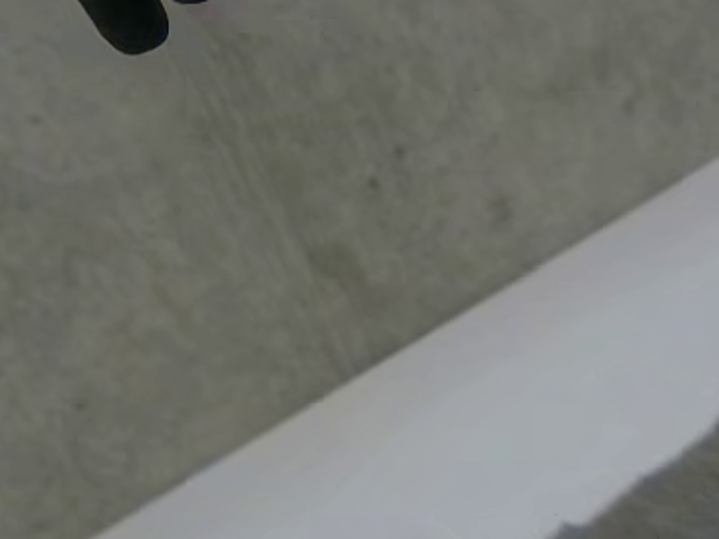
From the camera, how far is pixel (415, 144) in millimeters? A rough figure will do. Reply in plain English.
Answer: Roughly 727 millimetres.
camera to pixel (84, 349) distance pls
(in millimeters) A rough figure will do. Reply in plain English.
Answer: 637 millimetres, roughly.
I want to know how far pixel (179, 192) is from pixel (528, 481). (in millimeters) A rough figure will do. Reply in plain English.
Answer: roughly 392 millimetres
